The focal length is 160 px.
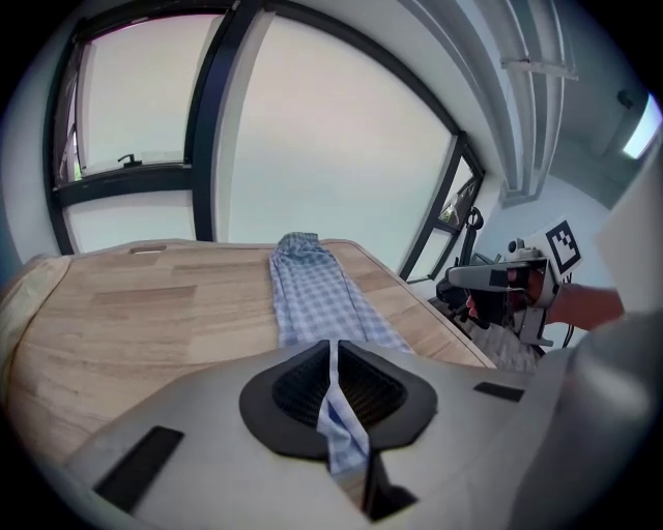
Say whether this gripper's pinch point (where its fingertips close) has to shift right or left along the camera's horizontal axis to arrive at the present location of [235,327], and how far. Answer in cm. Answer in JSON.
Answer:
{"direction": "left", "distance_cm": 15.3}

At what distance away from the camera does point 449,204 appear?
1640 millimetres

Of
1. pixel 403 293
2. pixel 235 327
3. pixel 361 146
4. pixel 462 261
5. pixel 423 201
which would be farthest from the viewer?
pixel 423 201

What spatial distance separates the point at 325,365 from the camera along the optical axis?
0.097 m

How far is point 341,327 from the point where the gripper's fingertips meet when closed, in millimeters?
139

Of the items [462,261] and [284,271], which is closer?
[284,271]

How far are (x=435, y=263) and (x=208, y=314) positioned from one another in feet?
8.330

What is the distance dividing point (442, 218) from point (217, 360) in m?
2.107

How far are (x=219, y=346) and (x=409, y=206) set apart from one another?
4.726 ft

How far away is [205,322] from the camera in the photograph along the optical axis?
0.621 ft

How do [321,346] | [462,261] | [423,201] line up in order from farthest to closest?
[423,201], [462,261], [321,346]

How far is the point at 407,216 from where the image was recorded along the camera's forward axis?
1.262m

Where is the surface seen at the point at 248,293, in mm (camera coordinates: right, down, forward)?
(-157, 53, 265)

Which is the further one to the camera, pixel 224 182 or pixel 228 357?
pixel 224 182

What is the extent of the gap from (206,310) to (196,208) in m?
0.538

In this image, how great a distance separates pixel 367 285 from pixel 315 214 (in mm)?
632

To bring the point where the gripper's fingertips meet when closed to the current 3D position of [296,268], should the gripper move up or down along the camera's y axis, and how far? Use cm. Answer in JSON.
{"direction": "up", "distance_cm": 4.4}

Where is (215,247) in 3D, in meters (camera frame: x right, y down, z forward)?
(-0.312, -0.044, 0.359)

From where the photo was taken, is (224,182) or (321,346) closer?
(321,346)

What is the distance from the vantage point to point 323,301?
0.287 meters

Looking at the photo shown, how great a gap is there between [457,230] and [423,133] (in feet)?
4.717

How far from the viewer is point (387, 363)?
0.070 metres

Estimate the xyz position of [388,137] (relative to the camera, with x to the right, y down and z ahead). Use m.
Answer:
(0.348, -0.798, 0.787)

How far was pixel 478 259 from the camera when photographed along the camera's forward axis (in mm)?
1961

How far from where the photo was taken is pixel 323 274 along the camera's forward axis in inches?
14.42

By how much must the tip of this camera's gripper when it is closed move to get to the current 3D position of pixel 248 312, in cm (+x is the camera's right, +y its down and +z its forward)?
(-14.7, 2.4, 12.1)

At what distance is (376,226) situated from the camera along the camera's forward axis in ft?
3.798
